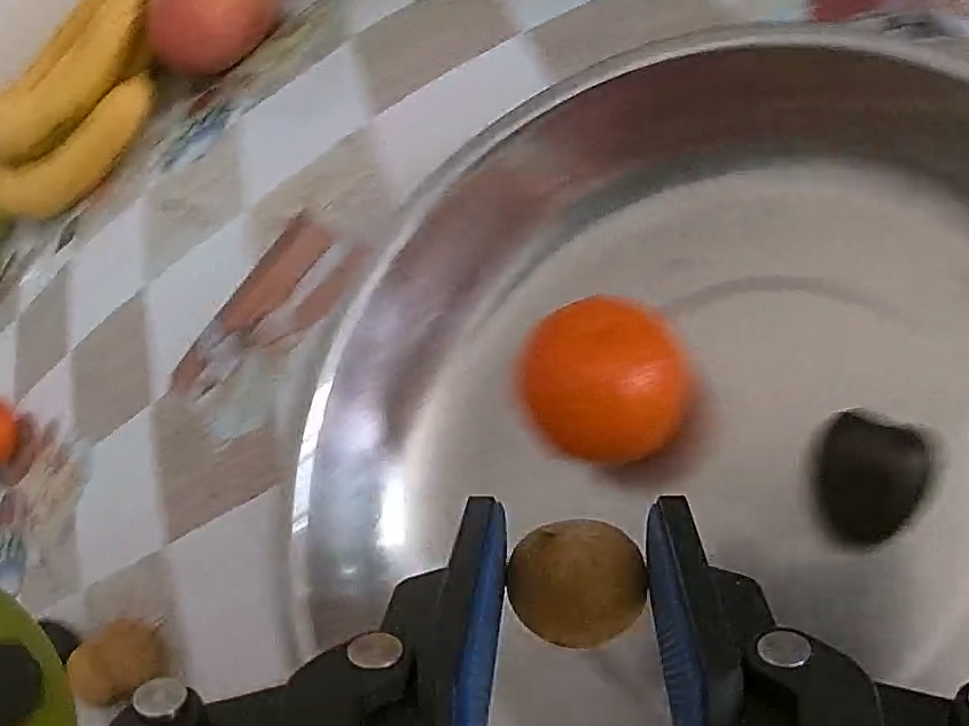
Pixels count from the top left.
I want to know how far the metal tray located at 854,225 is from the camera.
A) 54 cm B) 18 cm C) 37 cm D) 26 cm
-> B
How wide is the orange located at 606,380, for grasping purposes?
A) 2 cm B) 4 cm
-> B
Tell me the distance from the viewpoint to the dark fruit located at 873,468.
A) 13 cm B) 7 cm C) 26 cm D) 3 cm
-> A
